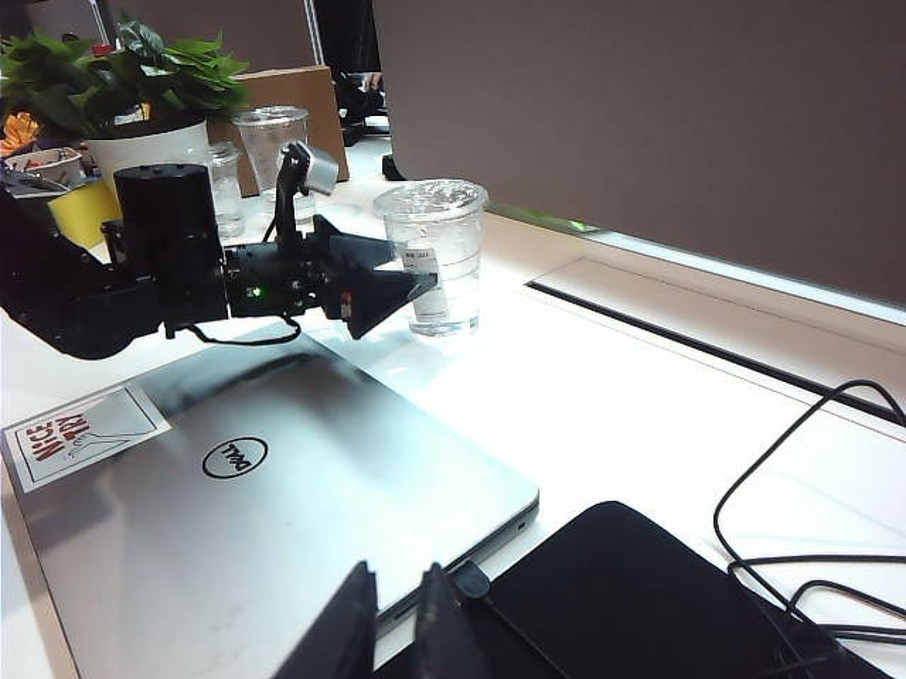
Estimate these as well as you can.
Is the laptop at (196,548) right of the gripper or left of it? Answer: Confirmed: left.
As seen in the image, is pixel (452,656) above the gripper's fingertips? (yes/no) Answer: No.
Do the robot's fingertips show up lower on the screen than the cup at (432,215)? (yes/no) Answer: Yes.
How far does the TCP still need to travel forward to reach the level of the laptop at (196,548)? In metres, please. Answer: About 0.171 metres along the axis.
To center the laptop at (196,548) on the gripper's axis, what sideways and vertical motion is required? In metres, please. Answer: Move the gripper 0.136 metres left and 0.195 metres down.
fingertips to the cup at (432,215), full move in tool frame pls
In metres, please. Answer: In the end effector's own frame, reaching the cup at (432,215) takes a move of 0.022 metres left, 0.100 metres down and 0.415 metres forward.
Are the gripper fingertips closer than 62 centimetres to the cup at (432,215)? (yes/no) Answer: yes
